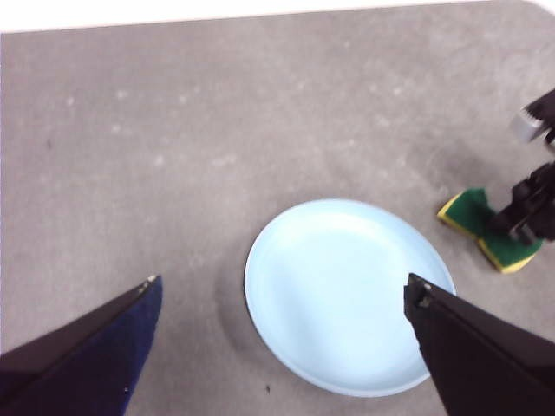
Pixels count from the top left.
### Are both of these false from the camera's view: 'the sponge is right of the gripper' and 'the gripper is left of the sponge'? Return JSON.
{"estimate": "no"}

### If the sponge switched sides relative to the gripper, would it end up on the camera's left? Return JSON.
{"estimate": "yes"}

